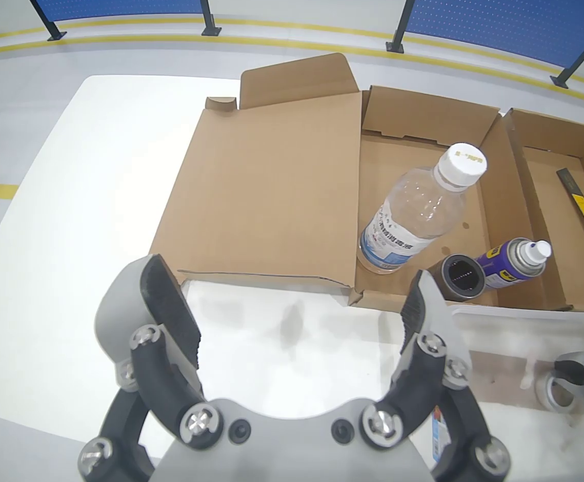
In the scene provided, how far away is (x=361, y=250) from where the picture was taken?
0.313m

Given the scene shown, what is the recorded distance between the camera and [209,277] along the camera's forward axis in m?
0.280

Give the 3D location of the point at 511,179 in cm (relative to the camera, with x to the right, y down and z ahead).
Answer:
(30.3, -8.6, 32.9)

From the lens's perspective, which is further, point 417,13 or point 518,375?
point 417,13

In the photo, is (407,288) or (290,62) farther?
(290,62)

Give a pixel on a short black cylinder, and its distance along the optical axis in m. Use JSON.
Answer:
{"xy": [461, 276], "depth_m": 0.271}

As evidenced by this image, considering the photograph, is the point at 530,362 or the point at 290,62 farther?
the point at 290,62

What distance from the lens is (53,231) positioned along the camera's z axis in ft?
1.123

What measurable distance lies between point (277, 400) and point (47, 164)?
1.705 ft

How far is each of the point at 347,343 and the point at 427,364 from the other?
0.233 meters

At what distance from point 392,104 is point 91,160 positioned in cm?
49.4

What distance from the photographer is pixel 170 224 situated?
1.128ft

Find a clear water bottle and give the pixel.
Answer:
(419, 214)

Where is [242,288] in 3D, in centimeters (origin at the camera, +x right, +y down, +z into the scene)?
(-6.4, 6.2, 31.5)

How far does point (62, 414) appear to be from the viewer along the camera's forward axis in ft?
0.813

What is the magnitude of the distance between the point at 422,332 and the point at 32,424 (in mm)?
427

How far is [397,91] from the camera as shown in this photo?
14.60 inches

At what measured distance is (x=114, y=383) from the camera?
0.868 feet

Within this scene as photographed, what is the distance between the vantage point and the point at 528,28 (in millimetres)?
1658

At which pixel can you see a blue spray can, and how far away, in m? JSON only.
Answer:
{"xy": [508, 264], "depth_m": 0.242}
